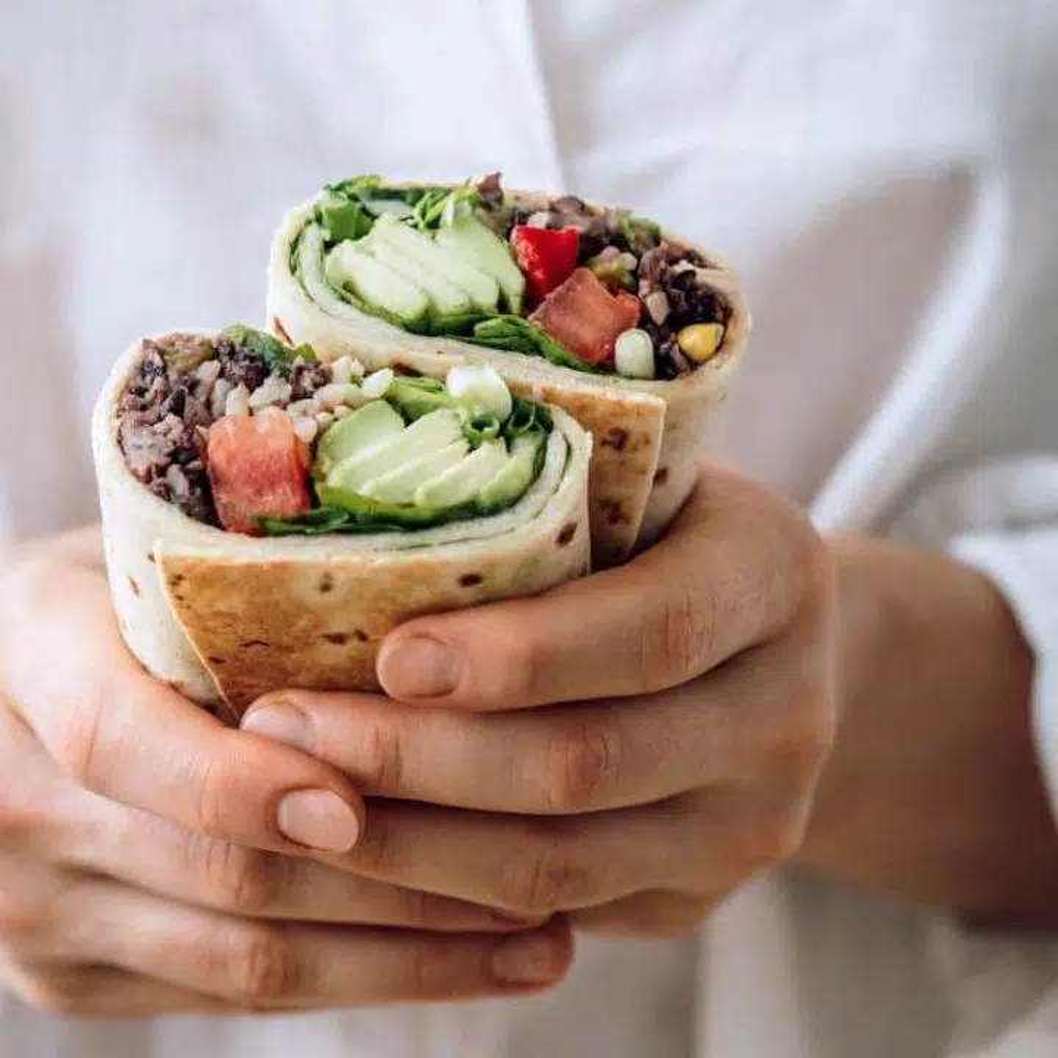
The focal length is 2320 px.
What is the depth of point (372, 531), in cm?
35.3
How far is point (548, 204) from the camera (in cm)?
40.7
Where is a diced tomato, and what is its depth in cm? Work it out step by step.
Pixel: (256, 469)
Endpoints: (254, 416), (259, 531)
Size in pixels = sqrt((259 - 254)^2 + (531 - 416)^2) = 115 px
Actual size ≈ 1.8 cm
Depth = focal length * actual size / size in pixels = 2320 * 1.8 / 115 = 36.3 cm
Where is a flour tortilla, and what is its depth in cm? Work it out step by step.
Pixel: (313, 584)
Endpoints: (115, 597), (587, 548)
Size in pixels = sqrt((587 - 115)^2 + (597 - 548)^2) = 475 px
Actual size ≈ 7.4 cm
Depth = focal length * actual size / size in pixels = 2320 * 7.4 / 475 = 36.1 cm
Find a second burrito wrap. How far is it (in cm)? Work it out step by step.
Pixel: (318, 509)
Endpoints: (106, 517), (582, 495)
Size in pixels = sqrt((582 - 106)^2 + (517 - 495)^2) = 477 px
Actual size ≈ 7.4 cm
Depth = focal length * actual size / size in pixels = 2320 * 7.4 / 477 = 36.0 cm
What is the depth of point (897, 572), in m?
0.50
